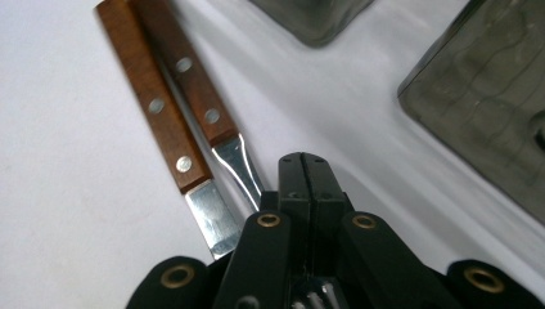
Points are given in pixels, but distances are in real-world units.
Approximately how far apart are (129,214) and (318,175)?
0.079 meters

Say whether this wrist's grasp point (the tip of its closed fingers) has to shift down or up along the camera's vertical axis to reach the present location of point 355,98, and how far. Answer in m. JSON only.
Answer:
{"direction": "up", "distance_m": 0.031}

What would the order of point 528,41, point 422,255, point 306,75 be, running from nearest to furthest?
point 528,41, point 422,255, point 306,75

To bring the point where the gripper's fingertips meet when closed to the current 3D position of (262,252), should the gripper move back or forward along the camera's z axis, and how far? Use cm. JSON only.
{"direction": "back", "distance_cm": 5.5}

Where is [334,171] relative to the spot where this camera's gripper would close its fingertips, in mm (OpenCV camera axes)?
(16, 0, 0)

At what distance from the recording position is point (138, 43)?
11.9 centimetres

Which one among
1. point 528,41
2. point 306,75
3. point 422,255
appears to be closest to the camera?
point 528,41

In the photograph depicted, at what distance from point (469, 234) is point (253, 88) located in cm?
10.3

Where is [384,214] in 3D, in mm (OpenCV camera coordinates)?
(43, 23, 107)

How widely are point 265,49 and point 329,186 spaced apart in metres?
0.078

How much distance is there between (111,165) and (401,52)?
136mm

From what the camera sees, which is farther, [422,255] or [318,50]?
[318,50]

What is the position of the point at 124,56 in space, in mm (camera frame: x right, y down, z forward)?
(-63, -42, 118)

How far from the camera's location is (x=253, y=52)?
12.8 centimetres

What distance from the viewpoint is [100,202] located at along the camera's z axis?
0.113m

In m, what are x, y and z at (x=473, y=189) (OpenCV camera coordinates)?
(0.078, 0.014, 0.107)

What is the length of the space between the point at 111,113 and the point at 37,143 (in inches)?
1.34

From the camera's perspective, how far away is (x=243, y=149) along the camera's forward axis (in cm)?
11.1

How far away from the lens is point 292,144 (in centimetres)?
11.6

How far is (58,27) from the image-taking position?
137 millimetres

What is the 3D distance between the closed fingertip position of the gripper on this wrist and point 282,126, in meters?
0.020

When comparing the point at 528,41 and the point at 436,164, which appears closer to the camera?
the point at 528,41

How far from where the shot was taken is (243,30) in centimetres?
13.1

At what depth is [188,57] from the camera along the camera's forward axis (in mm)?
118

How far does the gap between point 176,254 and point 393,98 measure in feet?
0.358

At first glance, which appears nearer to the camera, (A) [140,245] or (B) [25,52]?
(A) [140,245]

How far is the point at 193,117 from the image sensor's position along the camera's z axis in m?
0.116
